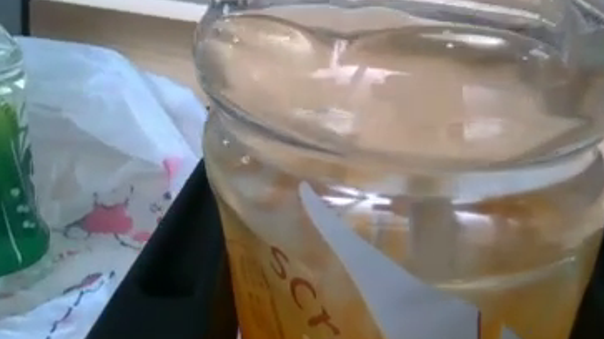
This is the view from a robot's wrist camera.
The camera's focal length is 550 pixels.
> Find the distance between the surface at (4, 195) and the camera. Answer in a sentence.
The range from the camera to the surface at (4, 195) is 0.367 m.
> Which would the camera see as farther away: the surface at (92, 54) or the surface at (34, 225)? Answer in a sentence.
Out of the surface at (92, 54) and the surface at (34, 225), the one further from the camera is the surface at (92, 54).
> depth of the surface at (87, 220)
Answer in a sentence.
The surface at (87, 220) sits 0.470 m from the camera.
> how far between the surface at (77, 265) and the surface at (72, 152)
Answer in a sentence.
The straight-line distance between the surface at (77, 265) and the surface at (72, 152) is 0.103 m.
